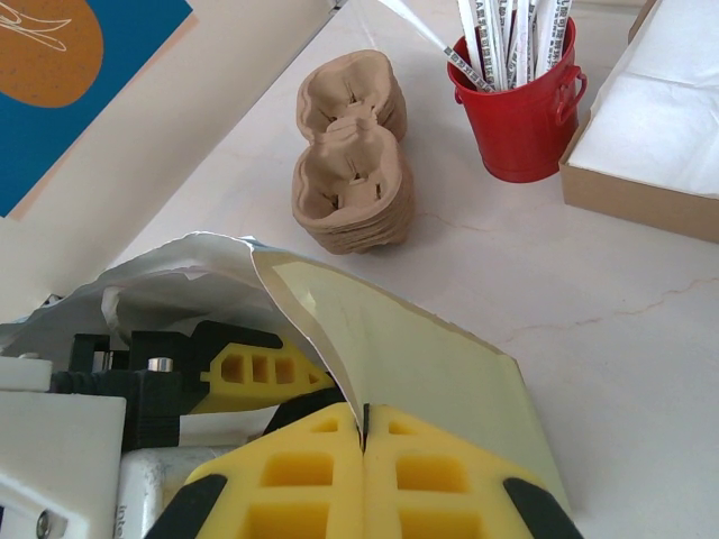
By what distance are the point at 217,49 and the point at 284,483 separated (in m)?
0.79

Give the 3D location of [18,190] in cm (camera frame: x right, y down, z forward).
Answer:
(-48.4, -11.3, 62.4)

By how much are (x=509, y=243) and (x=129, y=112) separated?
0.60 meters

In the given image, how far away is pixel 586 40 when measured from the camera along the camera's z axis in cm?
46.3

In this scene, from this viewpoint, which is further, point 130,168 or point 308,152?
point 130,168

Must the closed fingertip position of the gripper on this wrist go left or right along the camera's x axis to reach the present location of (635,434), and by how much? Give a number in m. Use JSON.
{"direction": "right", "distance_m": 0.184}

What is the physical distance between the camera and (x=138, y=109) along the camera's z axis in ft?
2.23

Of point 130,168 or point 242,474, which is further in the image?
point 130,168

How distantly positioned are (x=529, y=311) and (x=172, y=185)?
2.120ft

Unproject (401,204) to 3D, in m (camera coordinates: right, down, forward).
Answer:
(0.039, -0.056, 0.385)

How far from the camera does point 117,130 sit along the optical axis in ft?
2.21

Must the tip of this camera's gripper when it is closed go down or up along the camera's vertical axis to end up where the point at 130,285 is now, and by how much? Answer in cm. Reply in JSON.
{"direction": "up", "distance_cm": 2.9}

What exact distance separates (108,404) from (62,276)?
30.76 inches

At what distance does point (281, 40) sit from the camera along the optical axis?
2.556 ft

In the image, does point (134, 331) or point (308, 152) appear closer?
point (134, 331)

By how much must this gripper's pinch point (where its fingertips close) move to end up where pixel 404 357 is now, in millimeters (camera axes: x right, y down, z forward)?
(13, -8, 35)

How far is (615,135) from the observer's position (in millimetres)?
341

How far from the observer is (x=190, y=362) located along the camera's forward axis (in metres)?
0.15

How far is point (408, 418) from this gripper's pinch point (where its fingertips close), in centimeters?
1.5

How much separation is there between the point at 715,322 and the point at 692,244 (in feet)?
0.21

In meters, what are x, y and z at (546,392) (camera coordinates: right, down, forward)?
(0.141, 0.092, 0.327)

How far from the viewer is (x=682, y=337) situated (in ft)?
1.00

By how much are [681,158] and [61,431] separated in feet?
1.26

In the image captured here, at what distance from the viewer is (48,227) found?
671 millimetres

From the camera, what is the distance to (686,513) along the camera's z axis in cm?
26.3

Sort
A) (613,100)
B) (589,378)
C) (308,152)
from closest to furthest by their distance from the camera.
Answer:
1. (589,378)
2. (613,100)
3. (308,152)

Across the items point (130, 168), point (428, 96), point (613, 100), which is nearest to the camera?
point (613, 100)
